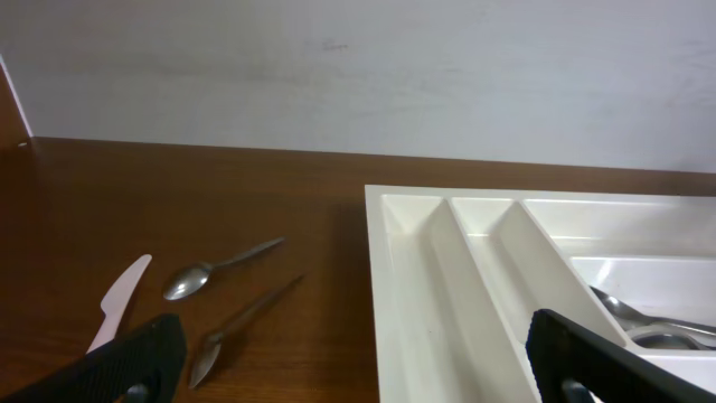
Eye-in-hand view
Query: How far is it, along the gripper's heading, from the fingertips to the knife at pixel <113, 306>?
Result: Around 0.168 meters to go.
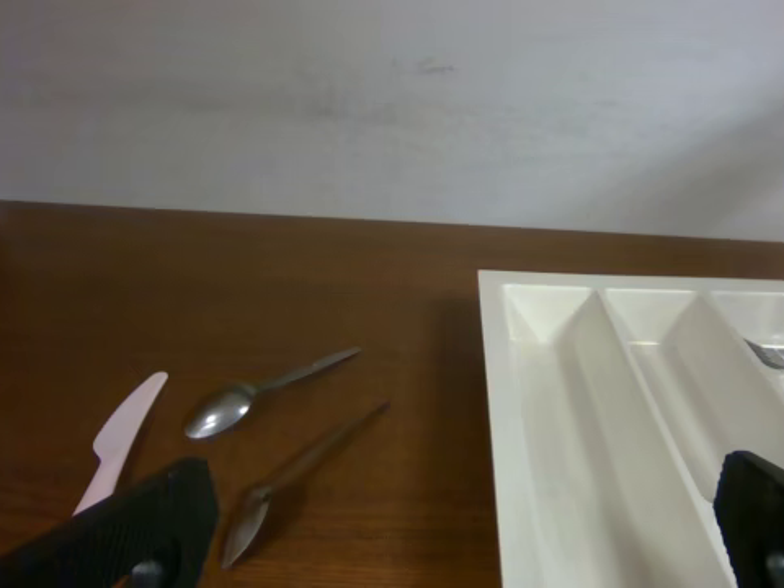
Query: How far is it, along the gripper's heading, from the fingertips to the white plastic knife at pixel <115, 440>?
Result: Around 0.173 meters to go.
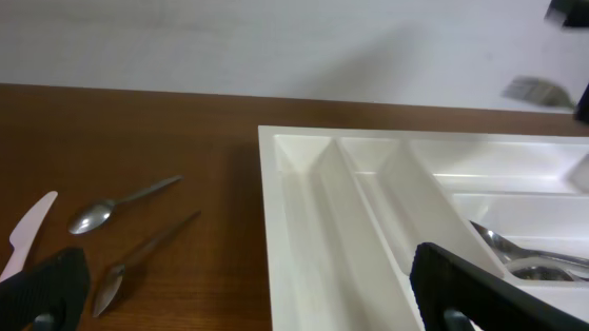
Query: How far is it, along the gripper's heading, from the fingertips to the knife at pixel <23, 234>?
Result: Around 0.174 meters to go.
